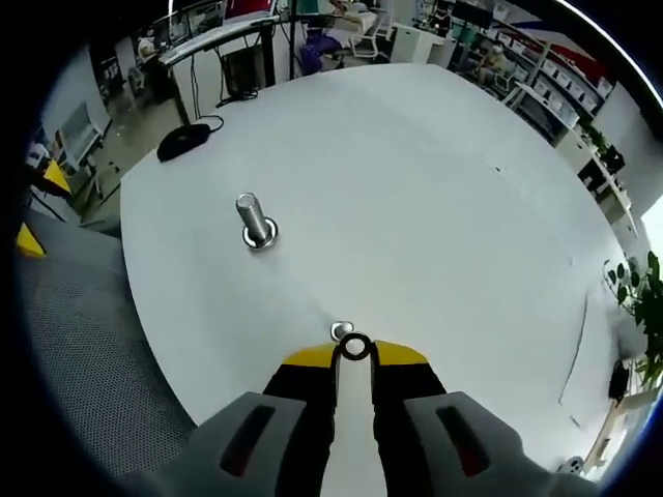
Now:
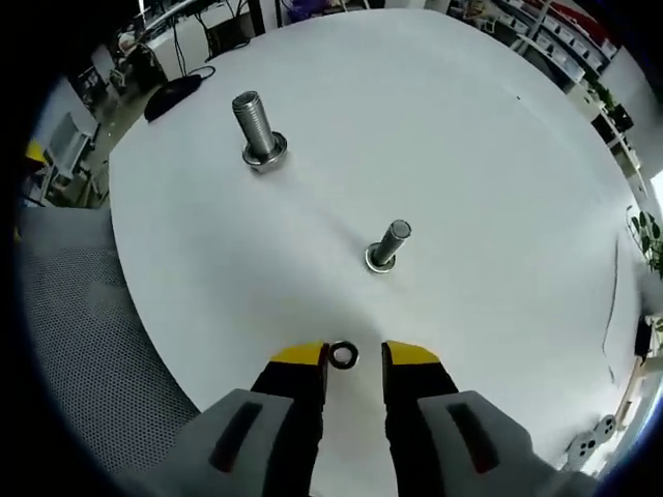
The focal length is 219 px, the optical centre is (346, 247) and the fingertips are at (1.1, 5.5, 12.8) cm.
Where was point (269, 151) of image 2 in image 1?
[264, 237]
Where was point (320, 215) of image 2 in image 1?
[300, 295]
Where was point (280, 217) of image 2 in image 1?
[269, 292]
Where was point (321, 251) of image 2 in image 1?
[300, 322]
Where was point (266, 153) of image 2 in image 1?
[262, 239]
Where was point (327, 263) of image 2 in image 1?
[304, 332]
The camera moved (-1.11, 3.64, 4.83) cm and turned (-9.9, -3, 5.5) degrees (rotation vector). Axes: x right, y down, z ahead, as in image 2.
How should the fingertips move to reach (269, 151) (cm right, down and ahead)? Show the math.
Match in image 1: (264, 237)
Lens distortion: too large to triangulate
Depth ≈ 14.8 cm
Right of the camera ≈ -5.8 cm
Down from the camera ≈ -7.3 cm
Offset = (right, down, depth) - fingertips = (-5.8, -7.3, 14.8) - (1.1, 5.5, 12.8) = (-6.9, -12.8, 2.0) cm
Would closing now pinch that exact spot? no
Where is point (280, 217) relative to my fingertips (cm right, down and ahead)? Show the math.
Match in image 1: (269, 292)
Lens distortion: too large to triangulate
Depth ≈ 15.1 cm
Right of the camera ≈ -4.8 cm
Down from the camera ≈ -2.1 cm
Offset = (right, down, depth) - fingertips = (-4.8, -2.1, 15.1) - (1.1, 5.5, 12.8) = (-5.9, -7.6, 2.3) cm
Would closing now pinch that exact spot? no
